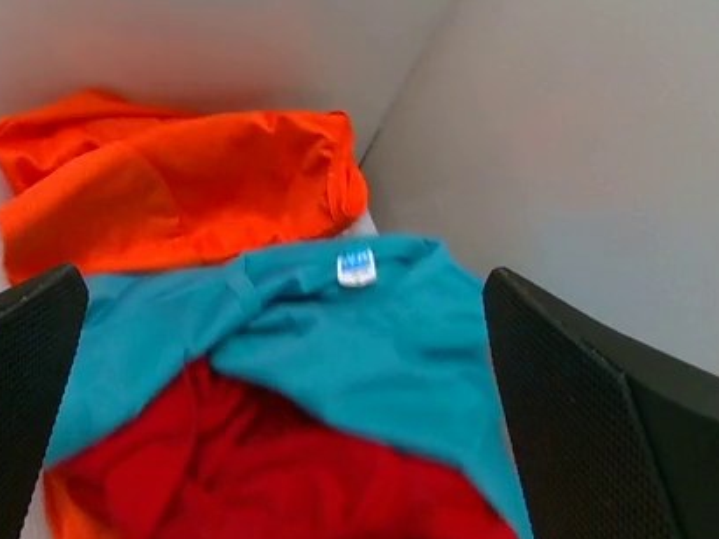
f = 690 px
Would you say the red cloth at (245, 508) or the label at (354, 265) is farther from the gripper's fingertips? The label.
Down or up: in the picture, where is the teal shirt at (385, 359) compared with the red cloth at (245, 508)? Up.
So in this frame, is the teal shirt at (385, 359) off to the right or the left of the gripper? Right.
